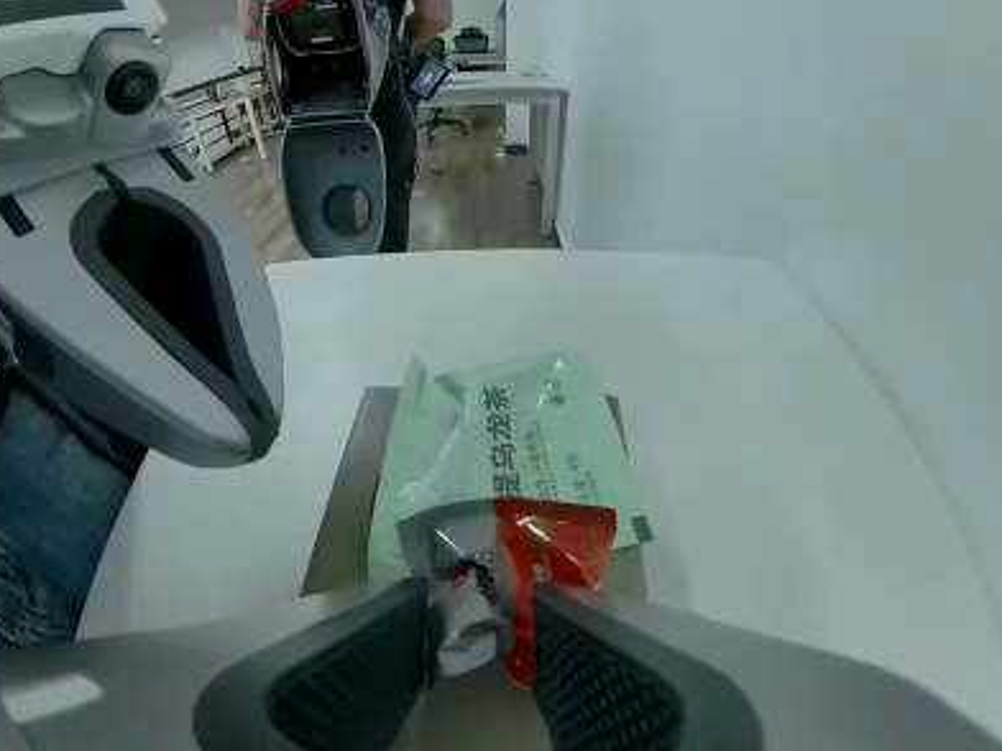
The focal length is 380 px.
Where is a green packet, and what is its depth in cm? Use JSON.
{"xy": [527, 427], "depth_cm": 15.2}
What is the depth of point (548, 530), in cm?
12.1
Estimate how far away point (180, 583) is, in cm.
17.0
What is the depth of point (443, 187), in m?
2.70
